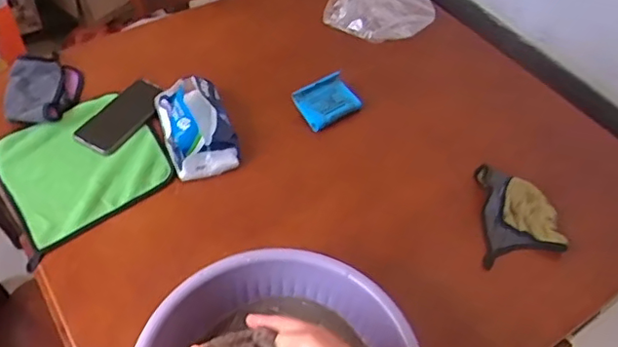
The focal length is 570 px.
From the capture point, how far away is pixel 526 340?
0.73m

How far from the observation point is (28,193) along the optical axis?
82.1 centimetres

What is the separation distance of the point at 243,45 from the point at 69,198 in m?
0.46

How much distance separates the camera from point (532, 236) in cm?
81.5

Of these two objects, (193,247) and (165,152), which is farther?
(165,152)

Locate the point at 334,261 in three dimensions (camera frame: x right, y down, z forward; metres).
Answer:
(0.030, 0.101, 0.657)

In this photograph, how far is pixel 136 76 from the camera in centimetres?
110.3

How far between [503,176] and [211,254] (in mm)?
450

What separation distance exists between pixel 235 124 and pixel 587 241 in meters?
0.55

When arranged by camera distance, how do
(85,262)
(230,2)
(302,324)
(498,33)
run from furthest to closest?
(498,33) → (230,2) → (85,262) → (302,324)

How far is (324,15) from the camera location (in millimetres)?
1154

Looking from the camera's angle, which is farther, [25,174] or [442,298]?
[25,174]

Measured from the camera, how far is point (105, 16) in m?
2.03

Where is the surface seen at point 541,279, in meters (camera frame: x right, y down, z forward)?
(0.316, 0.144, 0.776)

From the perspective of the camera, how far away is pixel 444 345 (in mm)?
731

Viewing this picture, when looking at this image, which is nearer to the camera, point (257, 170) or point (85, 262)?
point (85, 262)

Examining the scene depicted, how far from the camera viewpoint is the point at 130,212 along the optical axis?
2.602 feet

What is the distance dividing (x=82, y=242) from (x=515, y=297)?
57.9 centimetres

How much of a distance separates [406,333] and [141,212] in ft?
1.32

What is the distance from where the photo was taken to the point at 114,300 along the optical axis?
73.2cm

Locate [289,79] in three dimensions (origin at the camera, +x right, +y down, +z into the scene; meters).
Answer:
(-0.040, -0.188, 1.138)

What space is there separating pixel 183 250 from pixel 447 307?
1.190 ft

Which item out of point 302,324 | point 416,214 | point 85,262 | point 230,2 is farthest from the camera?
point 230,2
